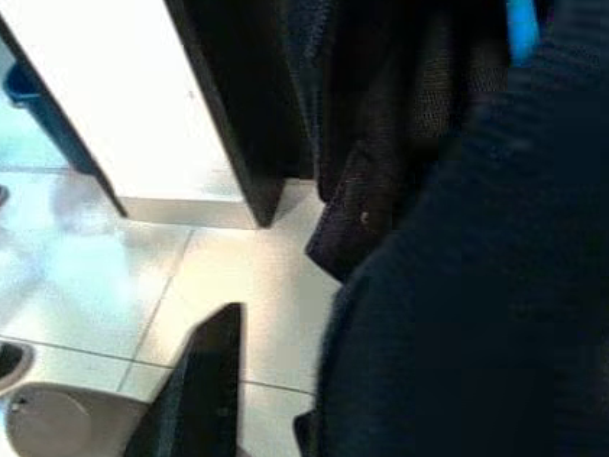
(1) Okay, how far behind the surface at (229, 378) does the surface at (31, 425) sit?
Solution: 240 millimeters.
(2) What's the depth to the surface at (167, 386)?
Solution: 86 millimeters.
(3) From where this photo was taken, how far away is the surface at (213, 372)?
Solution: 86 millimeters.
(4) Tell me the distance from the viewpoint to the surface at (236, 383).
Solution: 86 millimeters.
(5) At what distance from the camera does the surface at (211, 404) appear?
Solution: 83 millimeters.
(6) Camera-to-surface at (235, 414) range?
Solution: 84 millimeters.
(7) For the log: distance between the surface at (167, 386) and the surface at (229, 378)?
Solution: 9 millimeters.
